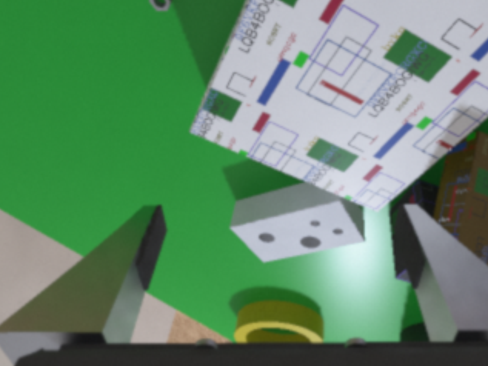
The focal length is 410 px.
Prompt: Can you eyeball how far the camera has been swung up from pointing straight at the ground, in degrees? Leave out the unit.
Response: 49

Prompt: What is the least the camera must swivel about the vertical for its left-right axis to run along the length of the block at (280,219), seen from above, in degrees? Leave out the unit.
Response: 32

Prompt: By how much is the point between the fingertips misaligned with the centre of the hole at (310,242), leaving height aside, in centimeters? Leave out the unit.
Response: 14.5

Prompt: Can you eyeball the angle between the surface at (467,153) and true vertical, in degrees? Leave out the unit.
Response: 1

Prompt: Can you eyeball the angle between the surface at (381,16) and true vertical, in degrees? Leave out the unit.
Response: 90

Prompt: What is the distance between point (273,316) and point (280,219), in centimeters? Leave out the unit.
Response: 18.1

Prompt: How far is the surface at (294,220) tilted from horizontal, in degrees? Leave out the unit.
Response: 1

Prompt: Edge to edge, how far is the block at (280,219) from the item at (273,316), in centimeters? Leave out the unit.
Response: 12.0

